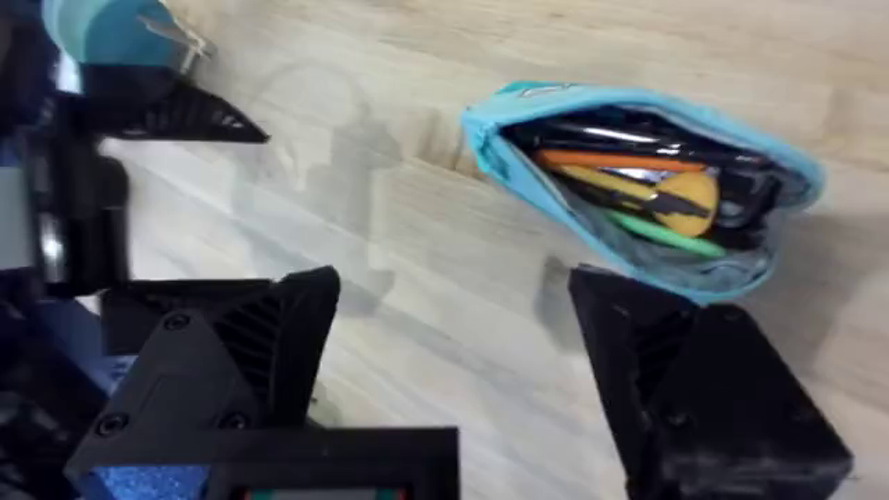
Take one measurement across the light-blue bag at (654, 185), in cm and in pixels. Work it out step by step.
Real size ≈ 20.9 cm
Edges: (480, 104), (776, 242)
Size in the image = sqrt((776 - 480)^2 + (242 - 104)^2) = 327 px
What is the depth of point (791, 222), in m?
0.33
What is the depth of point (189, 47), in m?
0.59
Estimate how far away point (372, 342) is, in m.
0.49
